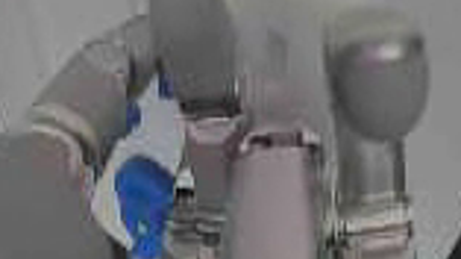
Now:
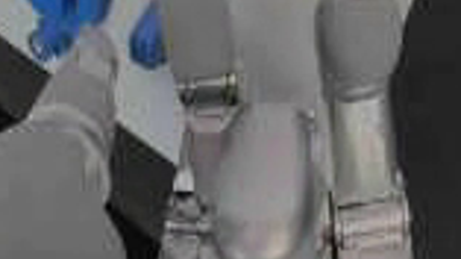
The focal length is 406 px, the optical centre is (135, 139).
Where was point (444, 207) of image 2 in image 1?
out of view
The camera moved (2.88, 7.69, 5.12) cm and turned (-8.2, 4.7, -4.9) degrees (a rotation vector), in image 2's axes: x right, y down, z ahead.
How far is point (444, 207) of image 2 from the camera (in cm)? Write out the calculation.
Same point in image 1: out of view, so can't triangulate
Estimated depth ~ 13.4 cm
